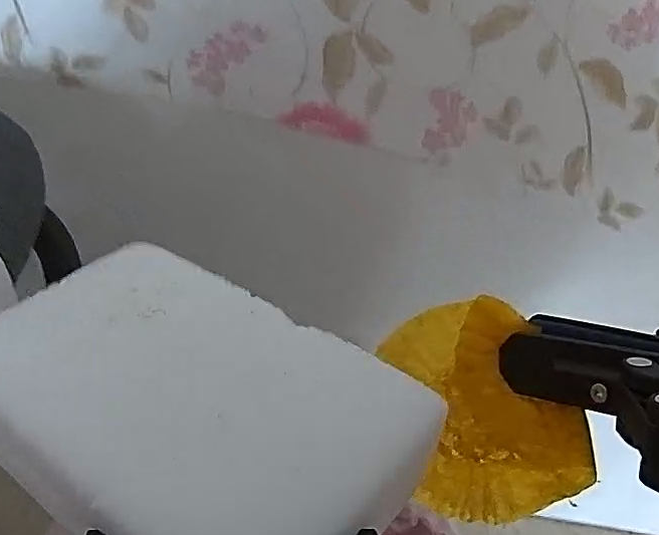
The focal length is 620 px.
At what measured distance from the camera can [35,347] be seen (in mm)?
127

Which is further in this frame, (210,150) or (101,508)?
(210,150)

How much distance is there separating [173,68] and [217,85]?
3.9 centimetres

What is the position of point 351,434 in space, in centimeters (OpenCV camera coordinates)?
(0.5, 3.3, 12.1)

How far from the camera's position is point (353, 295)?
59.9 centimetres

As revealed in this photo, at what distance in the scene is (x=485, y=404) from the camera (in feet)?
0.552

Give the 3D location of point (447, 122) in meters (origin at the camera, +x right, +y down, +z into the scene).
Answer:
(0.101, -0.124, 0.510)

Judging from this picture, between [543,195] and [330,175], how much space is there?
19.4 cm

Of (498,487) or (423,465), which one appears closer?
(423,465)

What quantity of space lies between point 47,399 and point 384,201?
454 millimetres

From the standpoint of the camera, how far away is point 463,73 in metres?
0.488

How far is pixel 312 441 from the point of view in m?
0.118

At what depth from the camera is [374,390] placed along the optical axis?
13.1 cm

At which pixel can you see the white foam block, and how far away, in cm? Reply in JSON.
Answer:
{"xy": [190, 435], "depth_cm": 11.4}

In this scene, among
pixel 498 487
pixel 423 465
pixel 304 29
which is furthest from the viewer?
pixel 304 29

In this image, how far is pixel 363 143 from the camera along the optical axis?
1.709 ft

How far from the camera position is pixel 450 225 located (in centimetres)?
55.8
